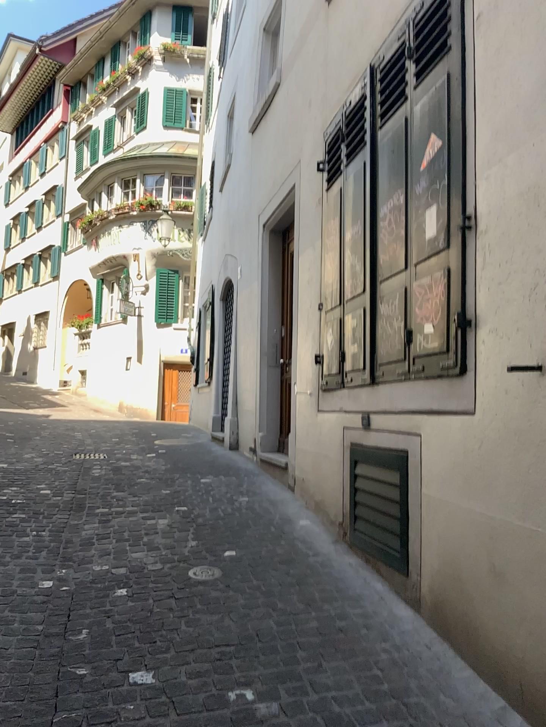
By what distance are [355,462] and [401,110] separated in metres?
2.12

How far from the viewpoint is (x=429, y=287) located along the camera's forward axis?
2977mm

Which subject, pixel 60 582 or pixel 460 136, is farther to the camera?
pixel 60 582

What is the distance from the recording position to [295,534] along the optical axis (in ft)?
13.9

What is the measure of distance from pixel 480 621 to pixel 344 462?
1716mm

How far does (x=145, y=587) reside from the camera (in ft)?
10.7

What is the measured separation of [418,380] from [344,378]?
114 centimetres

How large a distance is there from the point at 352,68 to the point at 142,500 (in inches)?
143

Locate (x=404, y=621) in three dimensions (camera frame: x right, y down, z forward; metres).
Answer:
(0.61, 1.23, 2.87)

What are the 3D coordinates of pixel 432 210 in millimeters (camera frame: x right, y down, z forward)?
(769, -737, 2963)

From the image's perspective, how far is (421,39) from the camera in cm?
321

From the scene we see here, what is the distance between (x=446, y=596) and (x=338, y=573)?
888 mm

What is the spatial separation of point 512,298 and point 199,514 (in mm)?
3122

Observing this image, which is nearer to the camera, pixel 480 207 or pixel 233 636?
pixel 480 207

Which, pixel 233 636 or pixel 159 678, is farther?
pixel 233 636

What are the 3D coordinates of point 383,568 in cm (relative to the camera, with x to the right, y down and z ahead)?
(61, 115, 340)

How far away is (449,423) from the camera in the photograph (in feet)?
9.02

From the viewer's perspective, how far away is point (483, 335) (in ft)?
8.08

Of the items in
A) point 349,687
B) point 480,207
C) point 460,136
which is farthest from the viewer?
point 460,136

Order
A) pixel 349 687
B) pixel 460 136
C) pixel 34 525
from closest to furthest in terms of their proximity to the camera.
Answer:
1. pixel 349 687
2. pixel 460 136
3. pixel 34 525

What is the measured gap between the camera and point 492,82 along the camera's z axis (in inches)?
95.5

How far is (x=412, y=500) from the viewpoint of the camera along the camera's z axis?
309 cm

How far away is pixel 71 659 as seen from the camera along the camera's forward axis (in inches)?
99.8
